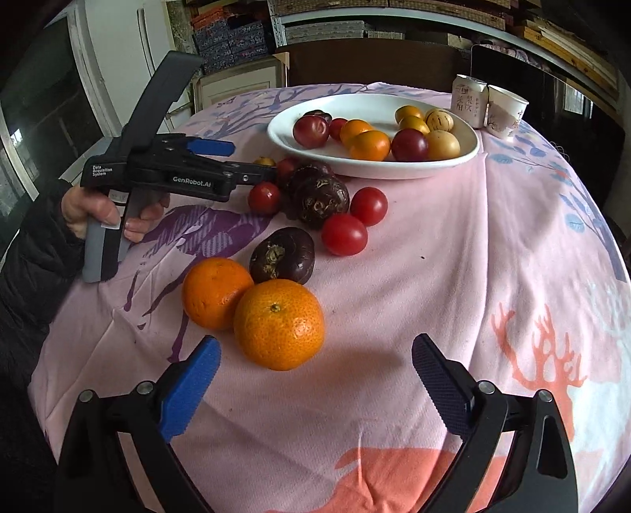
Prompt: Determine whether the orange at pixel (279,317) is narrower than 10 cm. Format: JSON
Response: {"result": true}

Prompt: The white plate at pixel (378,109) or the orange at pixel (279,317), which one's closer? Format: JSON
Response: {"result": "orange"}

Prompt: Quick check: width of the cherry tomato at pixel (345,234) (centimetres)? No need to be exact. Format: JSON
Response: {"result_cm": 3}

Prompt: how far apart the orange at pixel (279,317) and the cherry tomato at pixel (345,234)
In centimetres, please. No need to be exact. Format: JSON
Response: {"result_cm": 7}

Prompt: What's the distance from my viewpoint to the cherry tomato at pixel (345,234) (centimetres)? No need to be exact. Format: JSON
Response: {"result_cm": 16}

